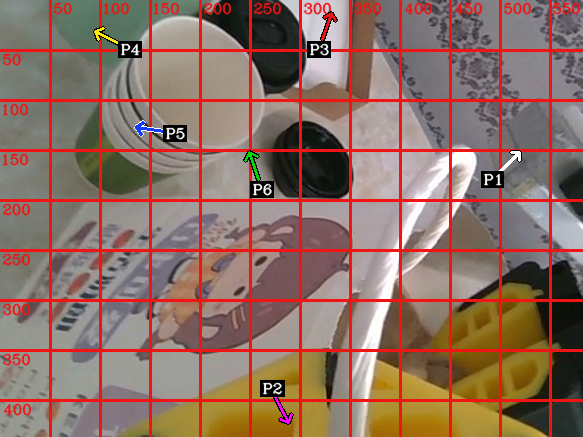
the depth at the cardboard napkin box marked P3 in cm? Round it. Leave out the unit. 64
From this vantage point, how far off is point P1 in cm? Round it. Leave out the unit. 15
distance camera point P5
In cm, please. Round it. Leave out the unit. 33
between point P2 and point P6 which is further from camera point P6
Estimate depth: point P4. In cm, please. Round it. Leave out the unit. 43
